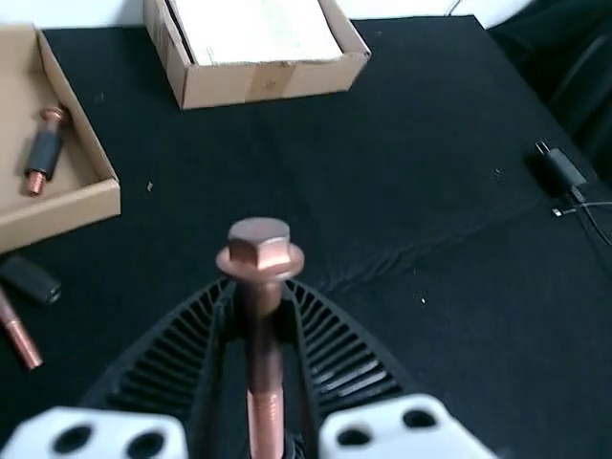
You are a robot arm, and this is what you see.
<question>The point at <375, 192> — depth? Answer in a sentence.</question>
<answer>The camera is 37.9cm from the point at <375, 192>.</answer>
<question>What's the depth to the copper bolt near <260, 251>? Answer in a sentence.</question>
<answer>It's roughly 10.8cm from the lens.</answer>
<question>Can you tell if the spare bolt near <18, 330> is more than 20cm away from the camera? Write 1 for yes and 0 for no.</question>
<answer>1</answer>
<question>The spare sleeve near <30, 277> or the point at <513, 147>, which one's closer? Tell me briefly.</question>
<answer>The spare sleeve near <30, 277>, it seems.</answer>
<question>The point at <403, 422> is how far from the camera? Tell me briefly.</question>
<answer>7.7cm.</answer>
<question>How much farther away does the point at <49, 307> sit than the point at <313, 372>? Answer in a sentence.</question>
<answer>It's 16.9cm farther away.</answer>
